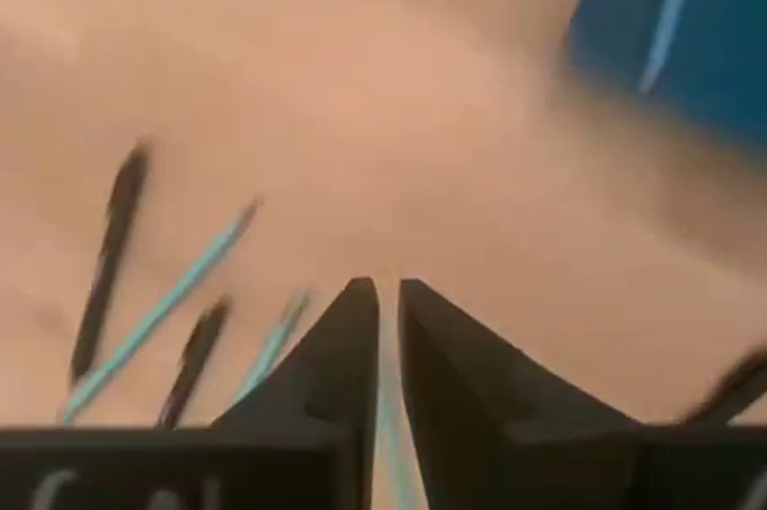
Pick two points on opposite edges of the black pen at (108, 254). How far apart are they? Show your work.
Real size ~ 14.9 cm
Opposite edges: (72, 382), (140, 143)
Size in pixels = sqrt((140 - 72)**2 + (382 - 143)**2) = 248 px
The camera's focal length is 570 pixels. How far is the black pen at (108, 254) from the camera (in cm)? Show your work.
Distance = focal length * real size / size in pixels = 570 * 14.9 / 248 = 34.2 cm
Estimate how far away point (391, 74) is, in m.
0.283
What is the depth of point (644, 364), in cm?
27.8
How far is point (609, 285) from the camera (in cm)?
27.6
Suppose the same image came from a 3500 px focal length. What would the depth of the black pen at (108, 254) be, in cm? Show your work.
Distance = focal length * real size / size in pixels = 3500 * 14.9 / 248 = 210.3 cm
